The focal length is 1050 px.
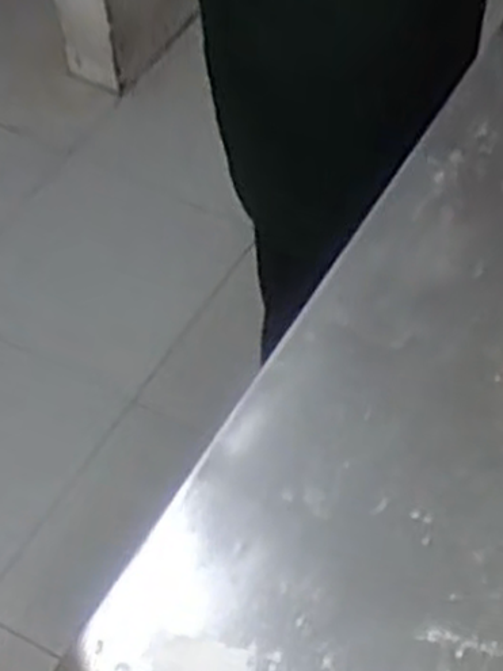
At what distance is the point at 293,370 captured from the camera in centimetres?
68.9

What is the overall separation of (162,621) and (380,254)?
0.312 metres

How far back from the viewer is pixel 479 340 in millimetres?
695

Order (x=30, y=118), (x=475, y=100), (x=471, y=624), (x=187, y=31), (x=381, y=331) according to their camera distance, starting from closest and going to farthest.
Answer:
(x=471, y=624)
(x=381, y=331)
(x=475, y=100)
(x=187, y=31)
(x=30, y=118)

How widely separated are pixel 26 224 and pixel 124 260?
230mm

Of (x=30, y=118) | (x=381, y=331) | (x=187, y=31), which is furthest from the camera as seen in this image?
(x=30, y=118)

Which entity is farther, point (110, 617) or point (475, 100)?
point (475, 100)

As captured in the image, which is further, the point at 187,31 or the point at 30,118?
the point at 30,118

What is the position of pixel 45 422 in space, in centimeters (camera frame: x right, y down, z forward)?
(-32.1, 13.7, 165.1)

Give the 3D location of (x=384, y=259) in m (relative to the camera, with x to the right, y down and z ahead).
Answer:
(0.094, -0.053, 0.747)

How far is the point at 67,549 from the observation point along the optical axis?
1523mm

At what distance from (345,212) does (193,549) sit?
57.8 centimetres

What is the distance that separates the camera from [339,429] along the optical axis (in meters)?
0.656

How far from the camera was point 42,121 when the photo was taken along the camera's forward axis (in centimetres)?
207.4

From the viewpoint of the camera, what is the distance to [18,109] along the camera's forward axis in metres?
2.120

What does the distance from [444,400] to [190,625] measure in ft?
0.716

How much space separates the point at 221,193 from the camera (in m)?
1.858

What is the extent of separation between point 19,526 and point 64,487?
0.289 feet

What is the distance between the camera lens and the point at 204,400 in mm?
1619

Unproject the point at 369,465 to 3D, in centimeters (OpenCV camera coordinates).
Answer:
(7.2, 7.9, 63.5)

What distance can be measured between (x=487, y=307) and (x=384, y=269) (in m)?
0.078

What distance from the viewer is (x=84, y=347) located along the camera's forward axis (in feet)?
5.656

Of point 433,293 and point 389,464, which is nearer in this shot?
point 389,464
